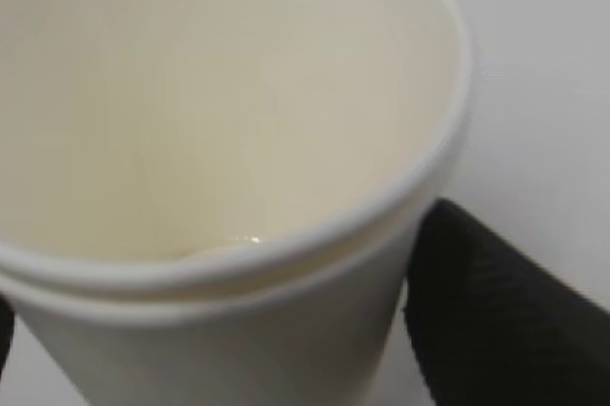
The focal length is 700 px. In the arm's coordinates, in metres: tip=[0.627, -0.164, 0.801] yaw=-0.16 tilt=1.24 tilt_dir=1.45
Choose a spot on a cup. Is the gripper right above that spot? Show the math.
Cup: pixel (186, 141)
Spot straight below the gripper: (227, 357)
Gap right in the picture ≈ -0.004 m
Gap up in the picture ≈ 0.025 m
Picture right, in the arm's axes = (cos(yaw), sin(yaw)) = (cos(-0.16), sin(-0.16)) = (0.987, -0.159)
Picture up, in the arm's axes = (-sin(yaw), cos(yaw)) = (0.159, 0.987)
Move = gap right * picture right + gap up * picture up = -0.004 * (0.987, -0.159) + 0.025 * (0.159, 0.987) = (0.000, 0.025) m
Target = tip + move = (0.627, -0.164) + (0.000, 0.025) = (0.627, -0.139) m
Distance to move = sqrt(0.000^2 + 0.025^2) = 0.025 m
Lined up (within 0.02 m)? 0.025 >= 0.02, so no
